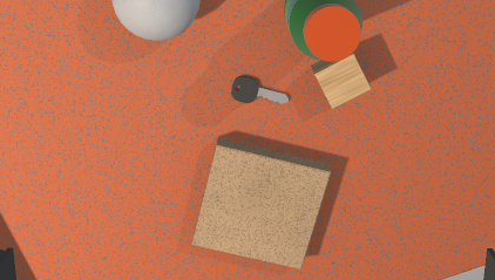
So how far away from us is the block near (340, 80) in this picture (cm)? Roughly 45.5 cm.
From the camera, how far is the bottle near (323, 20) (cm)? Roughly 36.2 cm.
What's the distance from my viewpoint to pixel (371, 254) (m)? Roughly 0.527 m.
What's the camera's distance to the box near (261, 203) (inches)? Roughly 19.3 in.
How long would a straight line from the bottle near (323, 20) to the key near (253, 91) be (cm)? Roughly 13.0 cm.
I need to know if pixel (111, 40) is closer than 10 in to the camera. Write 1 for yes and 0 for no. 0
